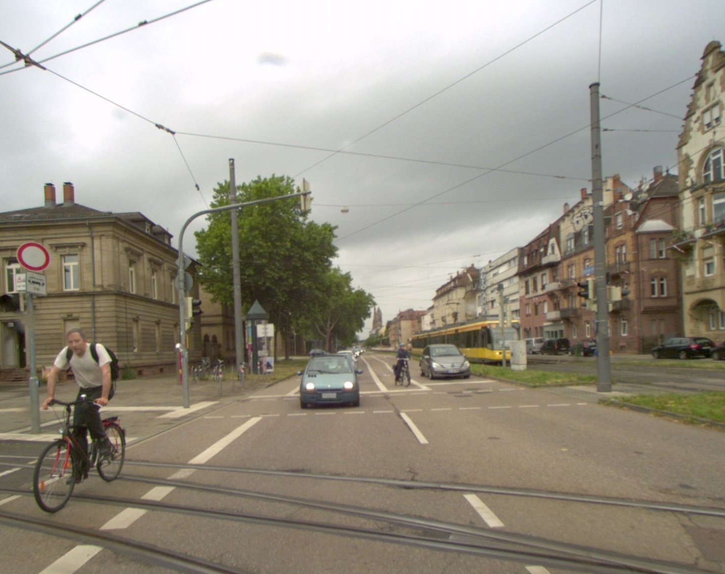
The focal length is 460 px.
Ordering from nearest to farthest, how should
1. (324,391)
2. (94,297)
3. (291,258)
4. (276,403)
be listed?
1. (324,391)
2. (276,403)
3. (94,297)
4. (291,258)

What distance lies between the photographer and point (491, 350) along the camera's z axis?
1175 inches

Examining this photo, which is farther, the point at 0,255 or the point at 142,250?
the point at 142,250

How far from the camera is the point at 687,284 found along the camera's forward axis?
37.3 meters

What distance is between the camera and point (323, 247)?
39.8 meters

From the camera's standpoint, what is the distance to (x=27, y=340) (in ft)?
85.6

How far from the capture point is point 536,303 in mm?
67315

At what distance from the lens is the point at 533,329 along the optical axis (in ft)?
226

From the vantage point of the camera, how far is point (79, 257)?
1063 inches

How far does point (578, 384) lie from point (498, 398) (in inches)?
131

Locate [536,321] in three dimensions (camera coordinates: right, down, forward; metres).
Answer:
(24.45, 5.23, 67.01)

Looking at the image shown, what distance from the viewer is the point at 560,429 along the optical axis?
866 centimetres

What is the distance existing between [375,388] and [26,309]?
22.2 m

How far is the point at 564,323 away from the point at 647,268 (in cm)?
1609

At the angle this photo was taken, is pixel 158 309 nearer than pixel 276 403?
No

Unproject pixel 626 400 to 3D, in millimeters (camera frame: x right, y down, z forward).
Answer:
(6795, 2974, 12035)

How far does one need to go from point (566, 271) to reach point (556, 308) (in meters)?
5.42

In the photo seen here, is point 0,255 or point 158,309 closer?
point 0,255

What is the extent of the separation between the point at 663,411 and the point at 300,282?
32.4 metres

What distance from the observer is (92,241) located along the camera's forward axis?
88.9 feet

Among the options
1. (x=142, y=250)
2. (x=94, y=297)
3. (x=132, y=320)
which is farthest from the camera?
(x=142, y=250)

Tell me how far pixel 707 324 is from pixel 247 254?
3458 cm

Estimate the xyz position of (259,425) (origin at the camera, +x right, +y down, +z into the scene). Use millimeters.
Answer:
(-2429, 3203, 10159)
